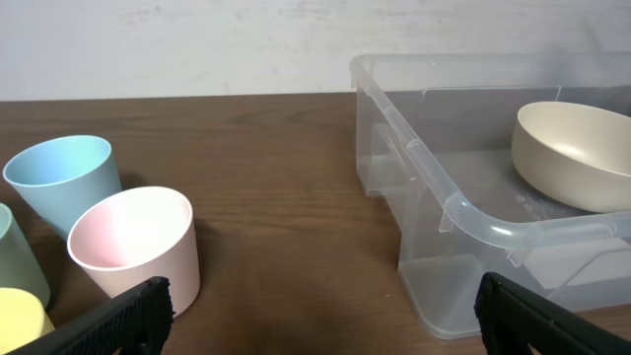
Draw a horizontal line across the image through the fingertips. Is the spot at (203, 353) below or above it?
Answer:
below
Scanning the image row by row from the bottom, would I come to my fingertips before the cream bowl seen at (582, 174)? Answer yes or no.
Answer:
yes
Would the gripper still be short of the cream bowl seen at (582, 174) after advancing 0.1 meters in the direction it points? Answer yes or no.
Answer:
yes
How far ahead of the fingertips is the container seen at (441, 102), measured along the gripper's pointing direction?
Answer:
0.312 meters
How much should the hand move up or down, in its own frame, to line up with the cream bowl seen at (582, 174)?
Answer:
down 0.060 meters
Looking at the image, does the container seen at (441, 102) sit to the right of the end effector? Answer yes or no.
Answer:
yes
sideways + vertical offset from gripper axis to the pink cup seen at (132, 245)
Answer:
left 0.147 meters and down 0.087 meters
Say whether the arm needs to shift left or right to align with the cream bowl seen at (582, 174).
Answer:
right
